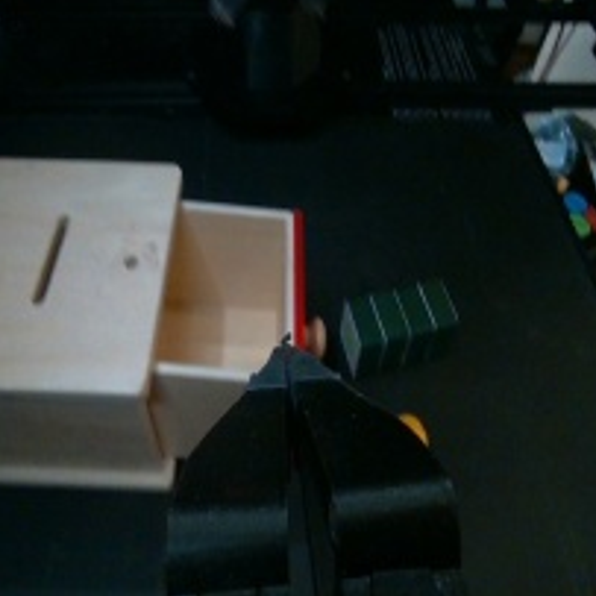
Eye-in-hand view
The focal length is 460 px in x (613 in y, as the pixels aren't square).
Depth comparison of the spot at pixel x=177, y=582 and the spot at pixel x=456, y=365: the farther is the spot at pixel x=456, y=365.
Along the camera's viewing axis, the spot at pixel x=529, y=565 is 13.1 inches out.
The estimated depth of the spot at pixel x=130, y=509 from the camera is 13.1 inches.
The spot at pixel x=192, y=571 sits 2.7 inches from the camera.
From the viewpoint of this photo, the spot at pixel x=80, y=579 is 12.0 inches away.
